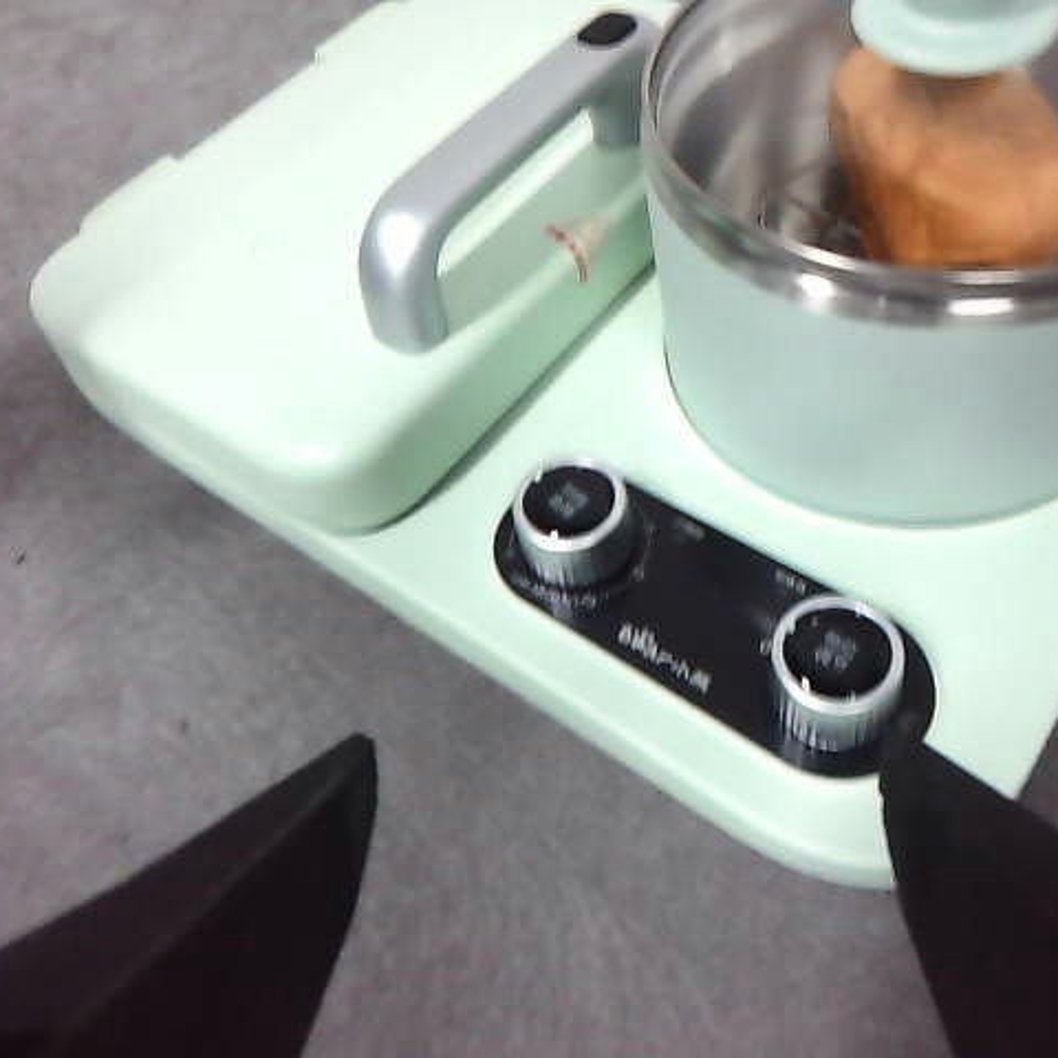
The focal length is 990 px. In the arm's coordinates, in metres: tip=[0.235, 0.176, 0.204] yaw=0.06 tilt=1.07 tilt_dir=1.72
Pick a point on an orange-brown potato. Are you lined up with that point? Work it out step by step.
Orange-brown potato: at (959, 166)
Spot straight below the gripper: below the image
Error right in the image ≈ 0.078 m
Error up in the image ≈ 0.177 m
Image right, in the arm's axes = (cos(yaw), sin(yaw)) = (cos(0.06), sin(0.06)) = (0.998, 0.060)
Image up, in the arm's axes = (-sin(yaw), cos(yaw)) = (-0.060, 0.998)
Move = error right × image right + error up × image up = 0.078 × (0.998, 0.060) + 0.177 × (-0.060, 0.998) = (0.067, 0.181) m
Target = tip + move = (0.235, 0.176) + (0.067, 0.181) = (0.302, 0.357) m
Distance to move = √(0.067² + 0.181²) = 0.193 m
Lined up (within 0.02 m)? 0.193 ≥ 0.02, so no
